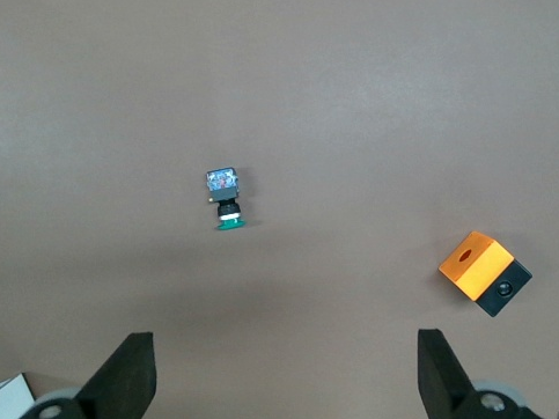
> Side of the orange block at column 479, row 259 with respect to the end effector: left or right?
right
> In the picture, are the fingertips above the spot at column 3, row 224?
no
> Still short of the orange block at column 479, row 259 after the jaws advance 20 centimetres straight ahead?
yes
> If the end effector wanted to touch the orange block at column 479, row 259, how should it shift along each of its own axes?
21.1 centimetres right, 8.5 centimetres down, 36.4 centimetres forward
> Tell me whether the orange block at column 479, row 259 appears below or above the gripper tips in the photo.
above
